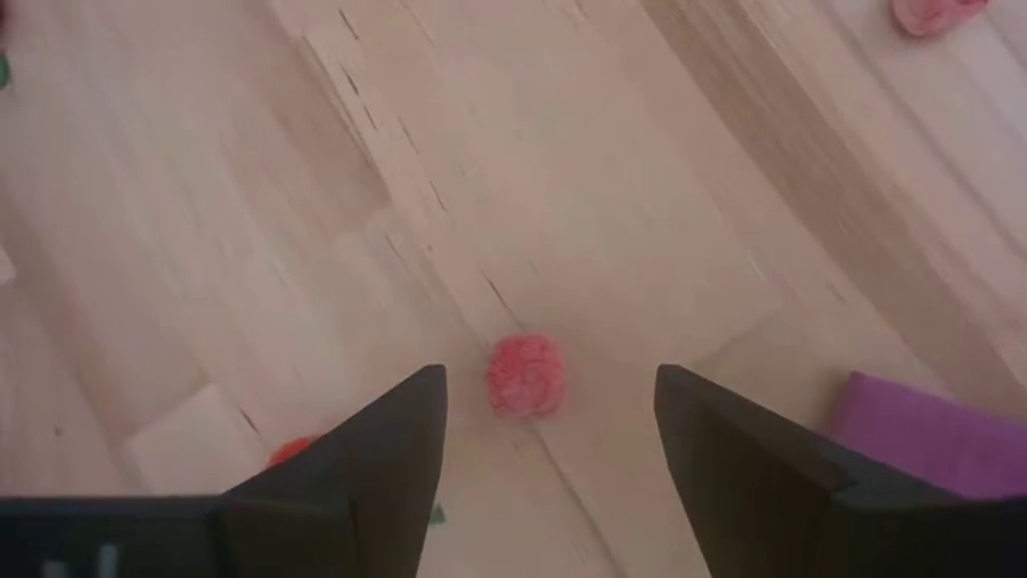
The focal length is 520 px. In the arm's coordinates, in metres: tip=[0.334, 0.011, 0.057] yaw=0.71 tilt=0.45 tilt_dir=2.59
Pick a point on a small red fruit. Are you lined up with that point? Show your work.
Small red fruit: at (525, 374)
Spot straight below the gripper: (570, 360)
Error right in the picture ≈ -0.015 m
Error up in the picture ≈ -0.005 m
Picture right, in the arm's axes = (cos(yaw), sin(yaw)) = (cos(0.71), sin(0.71)) = (0.758, 0.652)
Picture up, in the arm's axes = (-sin(yaw), cos(yaw)) = (-0.652, 0.758)
Move = error right × picture right + error up × picture up = -0.015 × (0.758, 0.652) + (-0.005) × (-0.652, 0.758) = (-0.008, -0.014) m
New position = tip + move = (0.334, 0.011) + (-0.008, -0.014) = (0.326, -0.003) m
Distance to move = √((-0.008)² + (-0.014)²) = 0.016 m
Lined up (within 0.02 m)? 0.016 < 0.02, so yes
